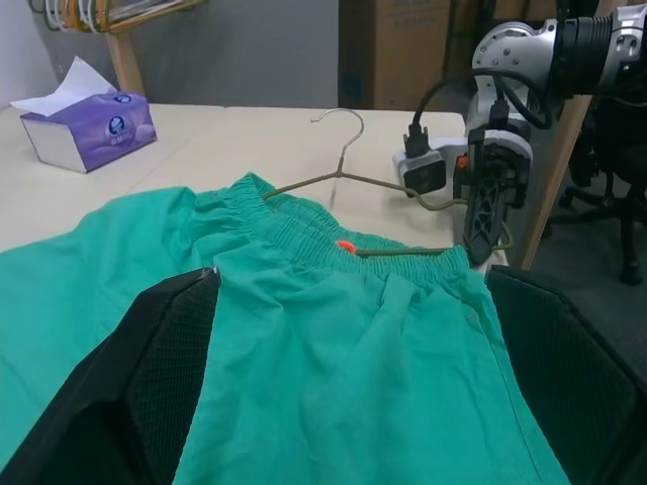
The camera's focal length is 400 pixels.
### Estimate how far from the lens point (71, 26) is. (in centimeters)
57.7 cm.

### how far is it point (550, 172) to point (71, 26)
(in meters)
The distance is about 0.860 m.

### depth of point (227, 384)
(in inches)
Maybe 8.0 in.

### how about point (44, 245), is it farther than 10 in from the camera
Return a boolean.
True

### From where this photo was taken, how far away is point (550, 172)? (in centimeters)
76.9 cm, roughly.

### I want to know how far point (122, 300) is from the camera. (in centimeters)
Estimated at 26.6 cm.

